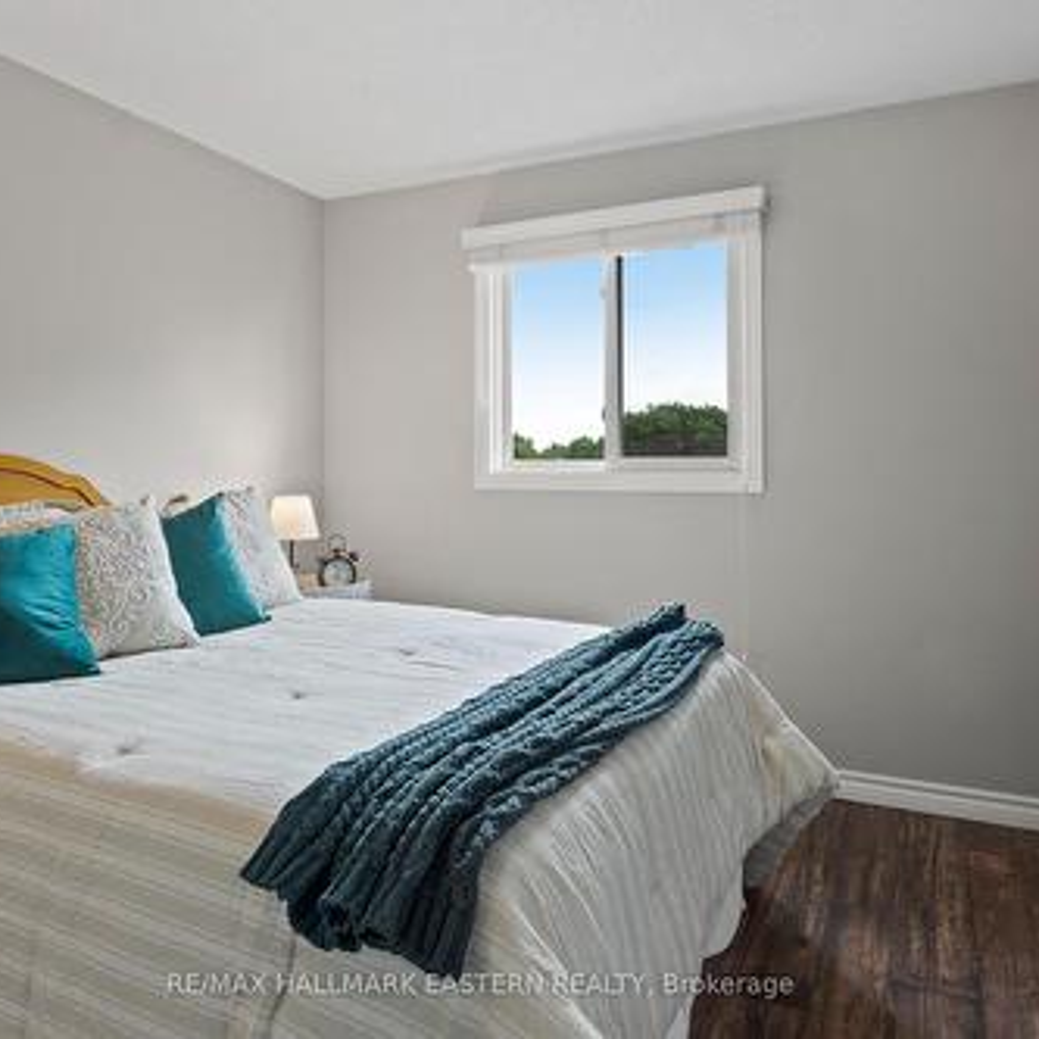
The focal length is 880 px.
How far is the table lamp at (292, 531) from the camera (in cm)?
374.2
